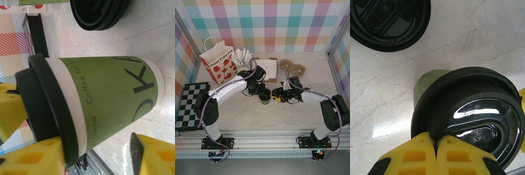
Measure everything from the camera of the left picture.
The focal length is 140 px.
Please find the distance between the round black plastic lid seen at (55,105) and the gripper's fingertips. I need it in metres. No need to be exact. Format: JSON Answer: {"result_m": 0.04}
